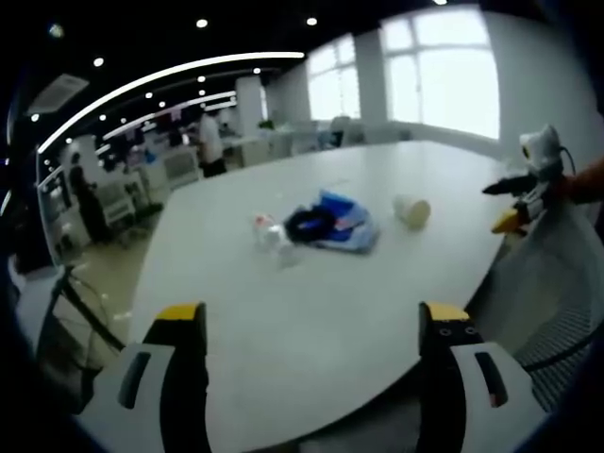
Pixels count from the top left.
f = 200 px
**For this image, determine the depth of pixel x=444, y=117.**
188.2 centimetres.

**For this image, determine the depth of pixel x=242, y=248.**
42.0 centimetres.

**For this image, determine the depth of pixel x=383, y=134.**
164.0 centimetres.

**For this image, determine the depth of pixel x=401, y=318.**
23.8 centimetres.

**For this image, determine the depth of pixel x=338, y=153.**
122.1 centimetres.

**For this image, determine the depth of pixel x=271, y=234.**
38.3 centimetres.

